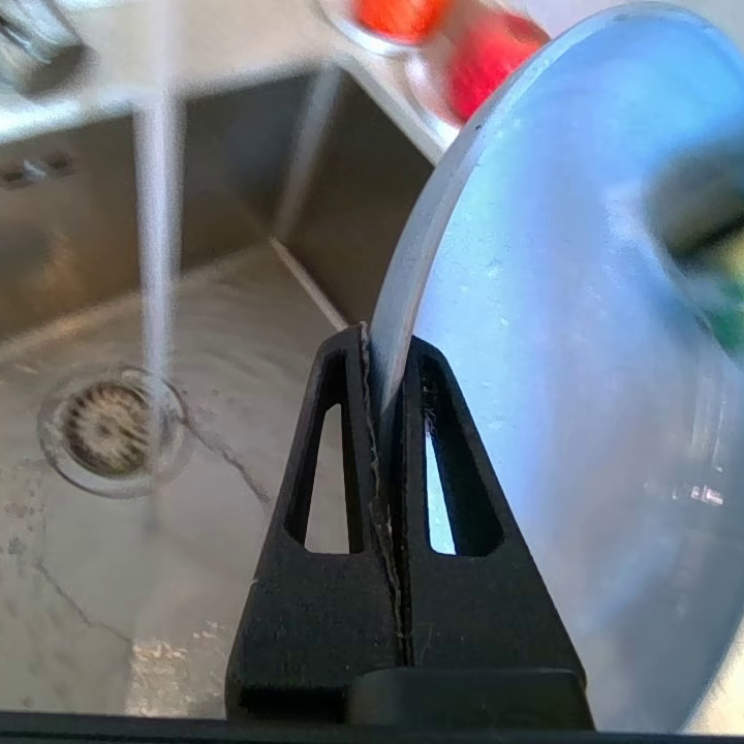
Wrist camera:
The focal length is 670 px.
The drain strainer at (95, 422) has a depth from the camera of 55.1 cm.
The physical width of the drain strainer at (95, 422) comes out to 11.5 cm.
